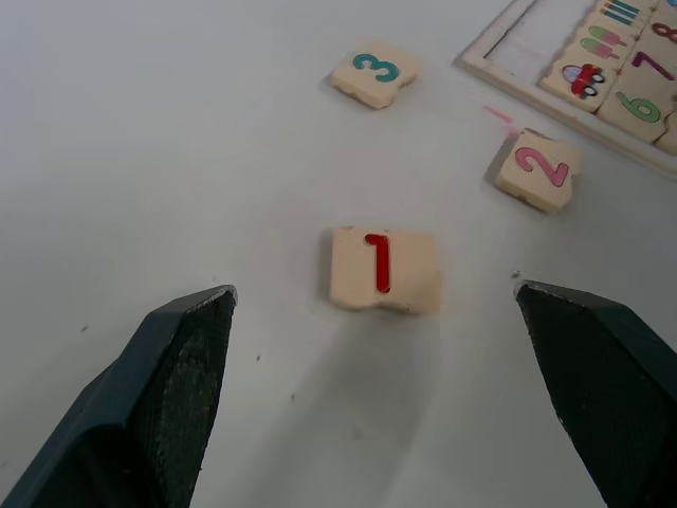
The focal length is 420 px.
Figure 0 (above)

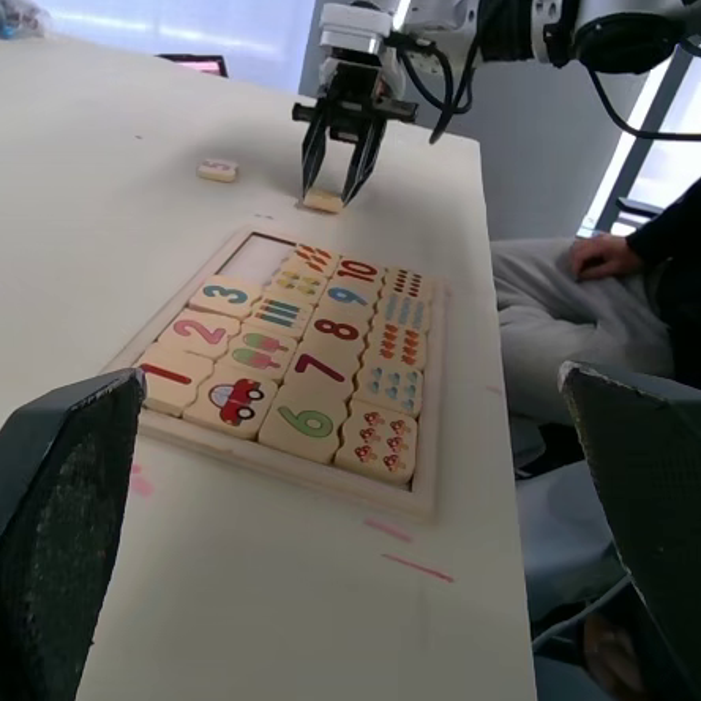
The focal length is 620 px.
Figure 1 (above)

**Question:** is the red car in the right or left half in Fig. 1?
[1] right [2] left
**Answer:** 2

